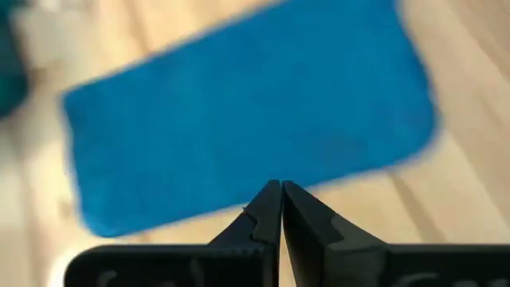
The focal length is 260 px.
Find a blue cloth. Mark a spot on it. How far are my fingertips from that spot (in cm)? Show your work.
Where the fingertips would meet: pixel (281, 191), depth ≈ 11.0 cm
Blue cloth: pixel (288, 99), depth ≈ 19.3 cm
Ahead = object depth − fingertip depth = 19.3 − 11.0 = 8.3 cm
Right of the fingertips ≈ 1.3 cm
Down from the fingertips ≈ -5.4 cm
Distance = √(ahead² + right² + down²) = √(8.3² + 1.3² + (-5.4)²) = 10.0 cm
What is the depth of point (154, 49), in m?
0.232
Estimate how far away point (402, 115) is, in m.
0.171
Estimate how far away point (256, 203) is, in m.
0.081
